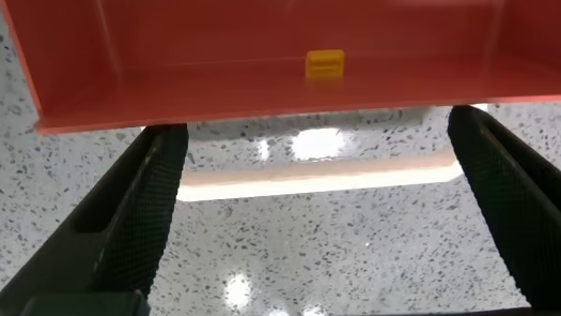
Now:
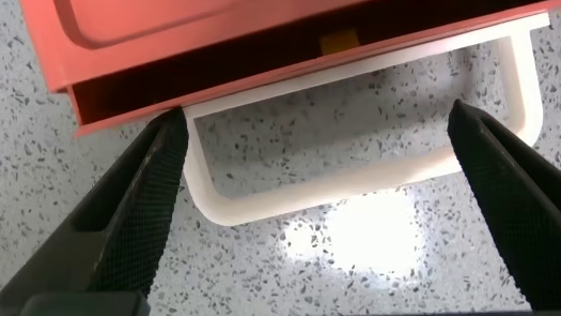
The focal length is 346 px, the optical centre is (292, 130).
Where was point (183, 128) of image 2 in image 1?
on the gripper
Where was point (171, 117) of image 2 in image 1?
on the gripper
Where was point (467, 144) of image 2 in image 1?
on the gripper
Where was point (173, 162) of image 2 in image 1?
on the gripper
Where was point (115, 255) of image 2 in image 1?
on the gripper
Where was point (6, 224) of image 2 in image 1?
out of view
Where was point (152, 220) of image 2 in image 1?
on the gripper
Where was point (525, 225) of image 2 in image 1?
on the gripper
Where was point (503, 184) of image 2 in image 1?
on the gripper
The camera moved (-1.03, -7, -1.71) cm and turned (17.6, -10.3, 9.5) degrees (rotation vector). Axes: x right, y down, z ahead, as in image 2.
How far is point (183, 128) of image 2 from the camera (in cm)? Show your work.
Match in image 1: it moves with the camera, so can't triangulate
Depth ≈ 11.5 cm
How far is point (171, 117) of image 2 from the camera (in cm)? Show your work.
Match in image 1: it moves with the camera, so can't triangulate
Depth ≈ 10.9 cm
